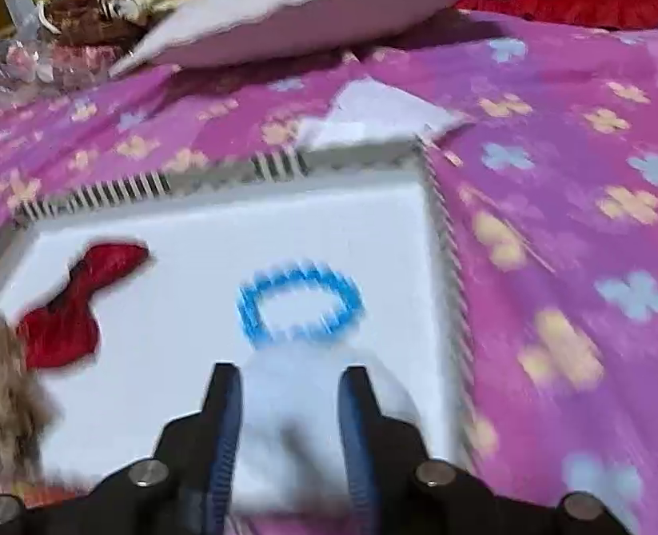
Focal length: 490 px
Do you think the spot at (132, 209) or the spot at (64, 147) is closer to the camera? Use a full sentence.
Of the spot at (132, 209) and the spot at (64, 147), the lower depth value goes to the spot at (132, 209).
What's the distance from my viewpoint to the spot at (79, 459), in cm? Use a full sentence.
The distance from the camera to the spot at (79, 459) is 20.9 centimeters.
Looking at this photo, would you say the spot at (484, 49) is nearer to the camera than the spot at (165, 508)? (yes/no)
no
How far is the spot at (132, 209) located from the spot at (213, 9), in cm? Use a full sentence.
Taking depth into account, the spot at (132, 209) and the spot at (213, 9) are 26.6 centimeters apart.
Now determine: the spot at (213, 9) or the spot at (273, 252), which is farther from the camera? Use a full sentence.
Seen from the camera, of the spot at (213, 9) and the spot at (273, 252) the further one is the spot at (213, 9).
